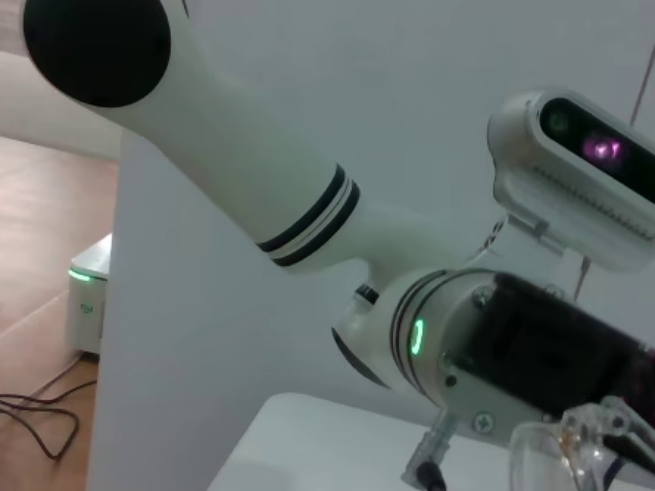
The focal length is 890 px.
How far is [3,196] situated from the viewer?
309.4 centimetres

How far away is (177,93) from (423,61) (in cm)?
38.2

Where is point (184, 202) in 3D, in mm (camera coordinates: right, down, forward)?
(-117, -35, 739)

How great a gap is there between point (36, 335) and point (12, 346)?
0.078m

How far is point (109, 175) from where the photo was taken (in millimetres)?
3530

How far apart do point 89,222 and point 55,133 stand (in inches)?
33.04

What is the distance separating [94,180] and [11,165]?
0.990 feet

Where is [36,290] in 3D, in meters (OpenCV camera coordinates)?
(-0.795, 0.124, 2.485)

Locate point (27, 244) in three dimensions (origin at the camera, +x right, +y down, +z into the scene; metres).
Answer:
(-0.908, 0.000, 2.763)

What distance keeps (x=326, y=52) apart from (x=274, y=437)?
297mm

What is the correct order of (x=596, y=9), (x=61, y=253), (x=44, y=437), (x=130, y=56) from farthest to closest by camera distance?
(x=61, y=253)
(x=44, y=437)
(x=596, y=9)
(x=130, y=56)

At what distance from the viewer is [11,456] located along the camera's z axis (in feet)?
5.844

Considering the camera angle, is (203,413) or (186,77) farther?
(203,413)

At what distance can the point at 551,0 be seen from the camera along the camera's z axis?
25.54 inches

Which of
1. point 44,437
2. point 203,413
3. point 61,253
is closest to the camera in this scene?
point 203,413

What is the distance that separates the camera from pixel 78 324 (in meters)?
2.154

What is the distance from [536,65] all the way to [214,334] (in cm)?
34.8

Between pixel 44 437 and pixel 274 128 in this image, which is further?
pixel 44 437

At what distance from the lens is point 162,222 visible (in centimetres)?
74.9

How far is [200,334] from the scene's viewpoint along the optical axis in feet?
2.545

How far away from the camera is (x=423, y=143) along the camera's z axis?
0.701 metres

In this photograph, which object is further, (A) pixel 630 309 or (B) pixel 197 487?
(B) pixel 197 487

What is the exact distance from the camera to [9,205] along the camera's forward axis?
9.948ft
